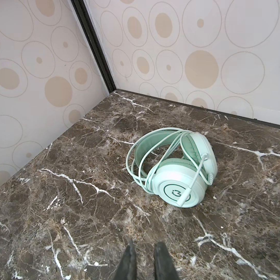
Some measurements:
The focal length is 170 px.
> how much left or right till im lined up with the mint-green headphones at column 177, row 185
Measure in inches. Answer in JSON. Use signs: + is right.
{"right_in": 2.4}
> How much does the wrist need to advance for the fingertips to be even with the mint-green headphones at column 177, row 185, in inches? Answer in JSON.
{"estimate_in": 7.5}
